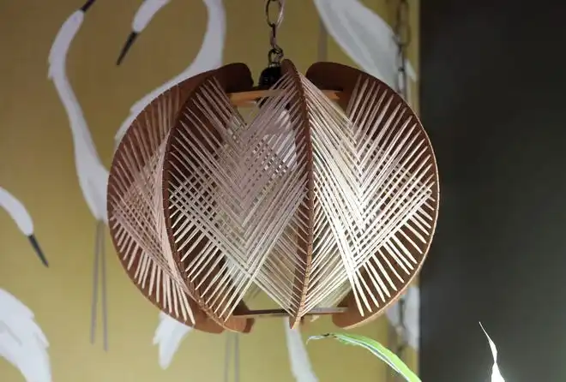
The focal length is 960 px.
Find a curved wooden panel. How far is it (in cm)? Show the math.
Location: (147, 208)
Edges: (149, 105), (159, 308)
Size in pixels = √((159 − 149)² + (308 − 105)²) = 203 px
True size ≈ 22.6 cm
Depth = focal length × true size ÷ size in pixels = 960 × 22.6 ÷ 203 = 106.9 cm
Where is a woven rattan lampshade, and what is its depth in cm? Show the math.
Location: (273, 196)
Edges: (108, 209), (437, 183)
Size in pixels = √((437 − 108)² + (209 − 183)²) = 330 px
True size ≈ 34.1 cm
Depth = focal length × true size ÷ size in pixels = 960 × 34.1 ÷ 330 = 99.2 cm
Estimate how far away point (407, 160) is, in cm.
102.8
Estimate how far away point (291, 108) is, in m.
0.985
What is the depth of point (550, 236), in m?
1.249
